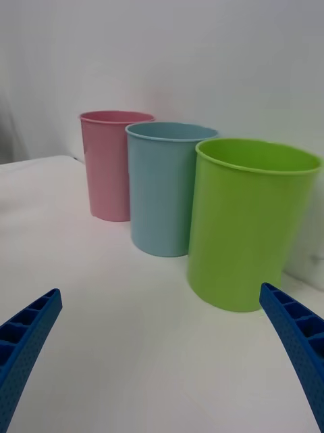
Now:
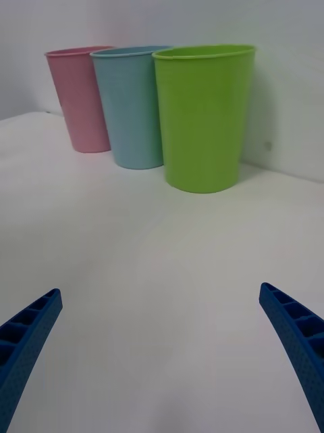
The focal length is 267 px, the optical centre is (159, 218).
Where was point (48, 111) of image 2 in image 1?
[74, 158]
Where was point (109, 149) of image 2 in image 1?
[128, 220]
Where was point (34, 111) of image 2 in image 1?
[62, 154]
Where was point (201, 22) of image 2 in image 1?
[253, 114]
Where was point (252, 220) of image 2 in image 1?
[291, 372]
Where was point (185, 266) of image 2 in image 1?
out of view
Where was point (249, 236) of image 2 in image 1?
[289, 404]
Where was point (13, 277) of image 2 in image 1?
out of view
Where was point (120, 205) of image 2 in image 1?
[128, 309]
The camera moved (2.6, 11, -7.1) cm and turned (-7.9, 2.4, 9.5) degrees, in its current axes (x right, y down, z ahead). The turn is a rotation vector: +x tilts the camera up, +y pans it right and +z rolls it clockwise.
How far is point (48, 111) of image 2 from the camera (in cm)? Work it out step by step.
Same point in image 1: (74, 158)
Lens distortion: small
Without the rotation = (74, 158) rotated by (7.9, -2.4, -9.5) degrees = (46, 134)
Shift in y = 134 − 111 = 23 px
Pixels from centre = 134 − 218 = -84 px
Depth = (focal length × move down − pixels from centre × move ahead) / shift = (267 × 11 − (-84) × (-7.1)) / 23 = (2937 − 596.4) / 23 = 2340.6 / 23 = 101.8 cm
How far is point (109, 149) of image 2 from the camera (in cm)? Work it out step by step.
Same point in image 1: (128, 220)
Lens distortion: small
Without the rotation = (128, 220) rotated by (7.9, -2.4, -9.5) degrees = (114, 189)
Shift in y = 189 − 149 = 40 px
Pixels from centre = 189 − 218 = -29 px
Depth = (focal length × move down − pixels from centre × move ahead) / shift = (267 × 11 − (-29) × (-7.1)) / 40 = (2937 − 205.9) / 40 = 2731.1 / 40 = 68.3 cm
